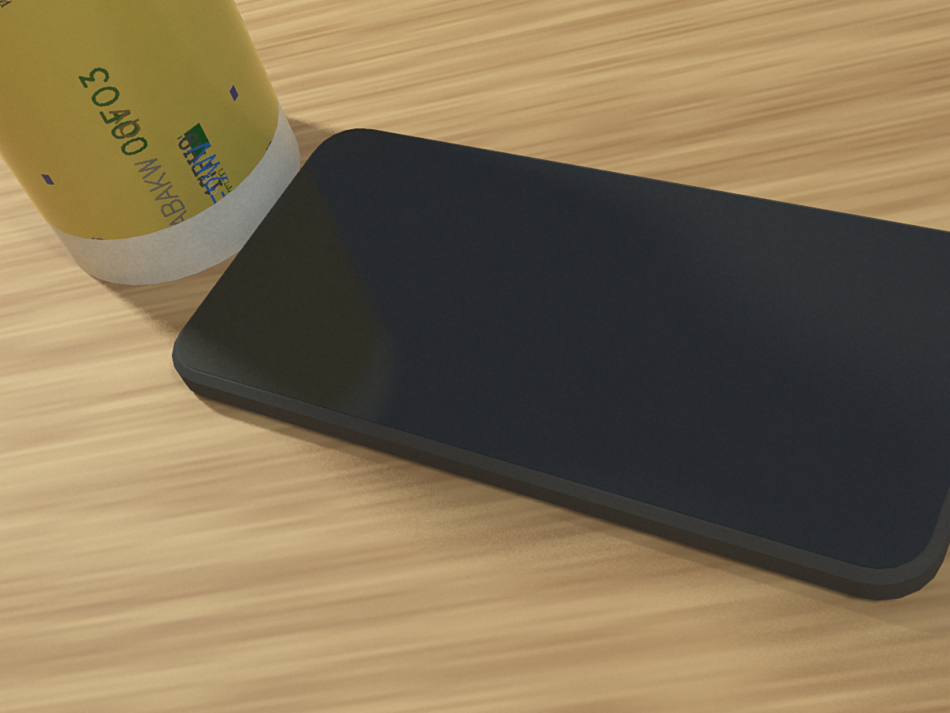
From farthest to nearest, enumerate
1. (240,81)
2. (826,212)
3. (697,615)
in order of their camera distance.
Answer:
(240,81)
(826,212)
(697,615)

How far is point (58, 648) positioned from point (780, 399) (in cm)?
13.8

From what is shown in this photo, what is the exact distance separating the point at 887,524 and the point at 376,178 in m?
0.14

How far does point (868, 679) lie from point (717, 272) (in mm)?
82

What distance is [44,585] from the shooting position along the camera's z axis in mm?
256

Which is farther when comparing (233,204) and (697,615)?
(233,204)

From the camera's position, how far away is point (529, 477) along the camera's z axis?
0.776ft

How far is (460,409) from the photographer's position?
24.8 centimetres

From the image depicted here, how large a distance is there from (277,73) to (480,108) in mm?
60

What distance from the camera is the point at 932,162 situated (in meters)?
0.27

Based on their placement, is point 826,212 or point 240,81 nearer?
point 826,212

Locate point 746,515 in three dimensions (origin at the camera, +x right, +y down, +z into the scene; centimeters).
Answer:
(4.4, 2.6, 22.0)

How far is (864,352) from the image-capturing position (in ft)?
0.77

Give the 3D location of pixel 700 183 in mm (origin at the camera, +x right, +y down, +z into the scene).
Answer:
(47, -36, 281)

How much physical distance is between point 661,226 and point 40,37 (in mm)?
123

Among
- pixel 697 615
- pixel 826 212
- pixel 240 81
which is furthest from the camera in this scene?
pixel 240 81

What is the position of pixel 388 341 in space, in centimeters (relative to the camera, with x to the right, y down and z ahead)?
(-1.7, -0.3, 26.3)

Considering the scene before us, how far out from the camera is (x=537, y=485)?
23.6 cm

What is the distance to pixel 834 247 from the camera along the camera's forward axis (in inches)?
9.89

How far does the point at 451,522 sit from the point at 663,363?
48mm

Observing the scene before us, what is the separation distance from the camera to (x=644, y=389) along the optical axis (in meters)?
0.24

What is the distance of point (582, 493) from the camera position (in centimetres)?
23.2
